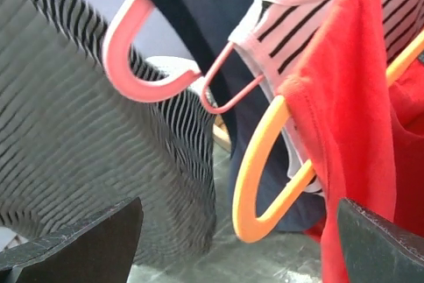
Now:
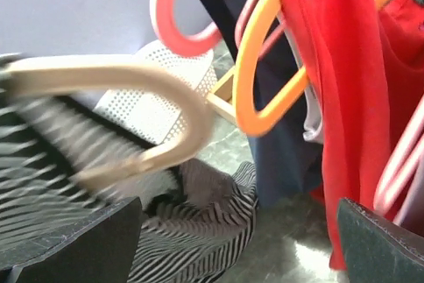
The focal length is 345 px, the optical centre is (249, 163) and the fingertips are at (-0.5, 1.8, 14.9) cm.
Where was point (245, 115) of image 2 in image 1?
[246, 224]
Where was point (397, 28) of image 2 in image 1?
[403, 96]
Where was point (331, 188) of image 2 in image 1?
[330, 263]
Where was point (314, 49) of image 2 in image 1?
[322, 149]
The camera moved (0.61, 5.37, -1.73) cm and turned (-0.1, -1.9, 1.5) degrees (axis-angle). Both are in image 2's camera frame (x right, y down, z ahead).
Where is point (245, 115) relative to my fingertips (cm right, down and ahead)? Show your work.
Match in image 1: (246, 224)
Lens distortion: small
With the camera's turn undone = (246, 224) rotated by (0.1, 1.9, -1.5) degrees = (259, 223)
Disparity in y = 223 - 115 = 108 px
Pixels from centre = 223 - 163 = 60 px
Depth = (focal length * move down - pixels from centre * move ahead) / disparity = (345 * 5.37 - 60 * (-1.73)) / 108 = (1852.65 - (-103.8)) / 108 = 1956.45 / 108 = 18.1 cm
Right of the camera = (x - centre x) * depth / focal length = (245 - 249) * 18.1 / 345 = -0.2 cm
Down from the camera = (y - centre y) * depth / focal length = (115 - 163) * 18.1 / 345 = -2.5 cm
From the fingertips = (right, down, depth) - fingertips = (-0.2, -2.5, 18.1) - (-0.5, 1.8, 14.9) = (0.3, -4.3, 3.2) cm
Between the fingers? no
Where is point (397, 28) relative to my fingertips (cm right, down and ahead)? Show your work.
Match in image 1: (403, 96)
Lens distortion: small
With the camera's turn undone = (403, 96) rotated by (0.1, 1.9, -1.5) degrees = (415, 90)
Disparity in y = 90 - 28 = 62 px
Pixels from centre = 90 - 163 = -73 px
Depth = (focal length * move down - pixels from centre * move ahead) / disparity = (345 * 5.37 - (-73) * (-1.73)) / 62 = (1852.65 - 126.29) / 62 = 1726.36 / 62 = 27.8 cm
Right of the camera: about 12.0 cm
Down from the camera: about -11.0 cm
From the fingertips = (right, down, depth) - fingertips = (12.0, -11.0, 27.8) - (-0.5, 1.8, 14.9) = (12.5, -12.8, 12.9) cm
Between the fingers? no
